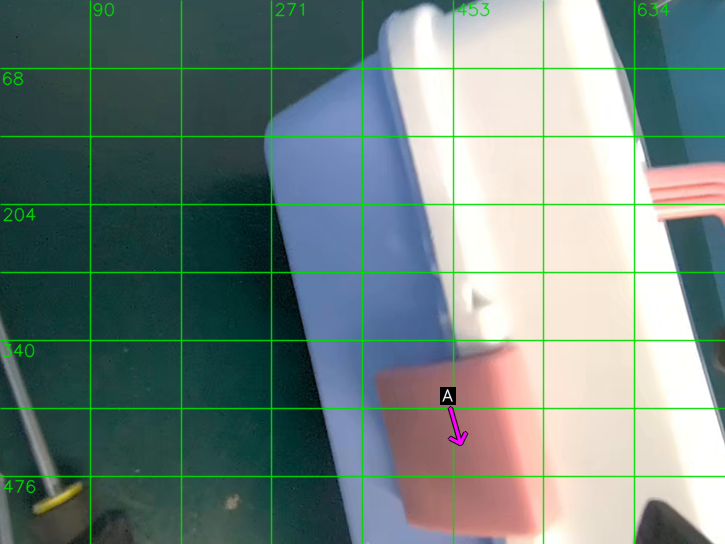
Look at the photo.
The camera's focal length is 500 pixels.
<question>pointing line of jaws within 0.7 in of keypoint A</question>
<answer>no</answer>
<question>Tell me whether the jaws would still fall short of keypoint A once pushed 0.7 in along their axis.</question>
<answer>yes</answer>
